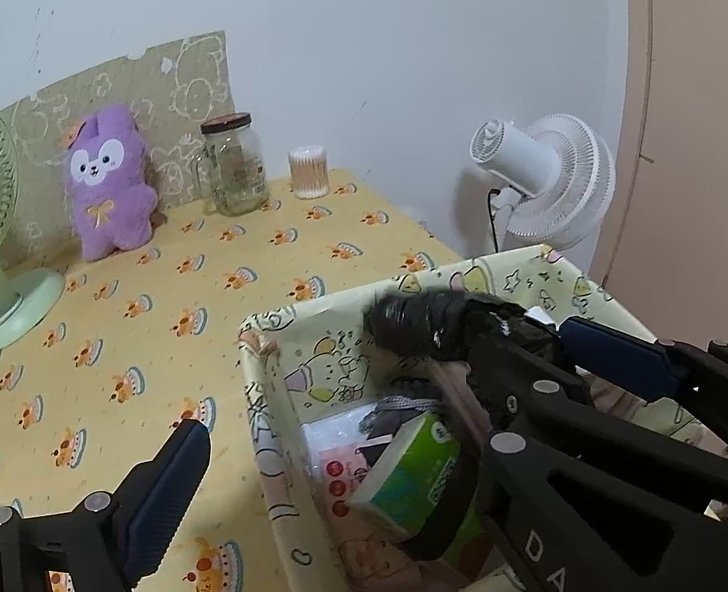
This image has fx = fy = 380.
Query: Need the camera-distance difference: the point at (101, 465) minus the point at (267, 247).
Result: -0.23 metres
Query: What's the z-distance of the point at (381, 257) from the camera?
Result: 0.40 metres
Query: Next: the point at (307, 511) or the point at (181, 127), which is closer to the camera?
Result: the point at (307, 511)
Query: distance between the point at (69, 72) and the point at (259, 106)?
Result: 0.33 metres
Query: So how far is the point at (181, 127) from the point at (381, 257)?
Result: 0.39 metres
